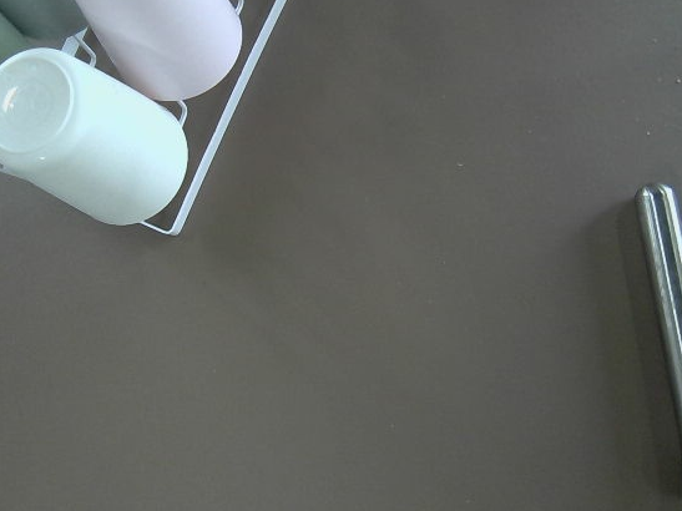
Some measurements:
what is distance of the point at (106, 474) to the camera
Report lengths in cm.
40.0 cm.
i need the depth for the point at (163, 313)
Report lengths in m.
0.404 m.
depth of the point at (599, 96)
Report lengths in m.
0.393 m.
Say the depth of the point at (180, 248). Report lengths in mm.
406 mm.
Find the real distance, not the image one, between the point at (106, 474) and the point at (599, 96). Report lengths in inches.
16.7 in.
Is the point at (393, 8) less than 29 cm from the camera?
No.
